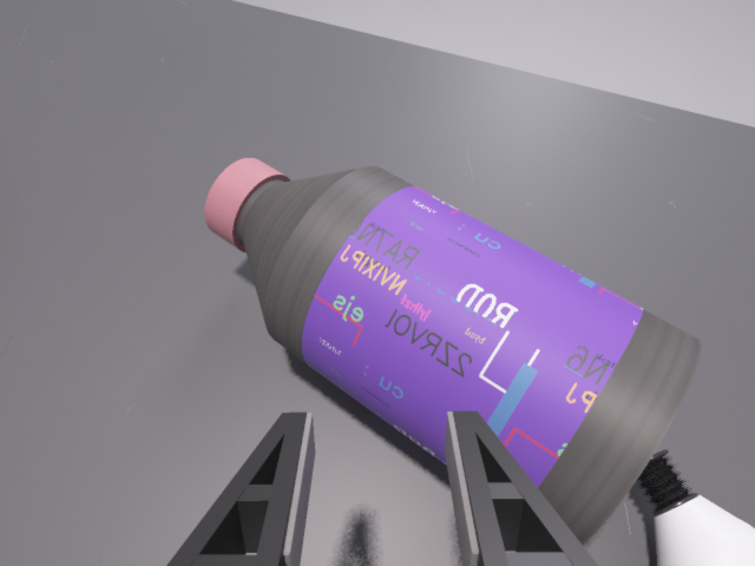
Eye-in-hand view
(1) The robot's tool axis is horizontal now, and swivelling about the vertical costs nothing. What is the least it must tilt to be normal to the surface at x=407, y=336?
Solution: Approx. 53 deg
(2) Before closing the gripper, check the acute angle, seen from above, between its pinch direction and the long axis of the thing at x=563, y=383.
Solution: Approx. 37 deg
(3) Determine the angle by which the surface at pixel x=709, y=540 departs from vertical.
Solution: Approx. 55 deg
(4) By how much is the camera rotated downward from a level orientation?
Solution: Approx. 59 deg
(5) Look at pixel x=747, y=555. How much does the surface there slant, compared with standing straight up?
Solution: Approx. 79 deg
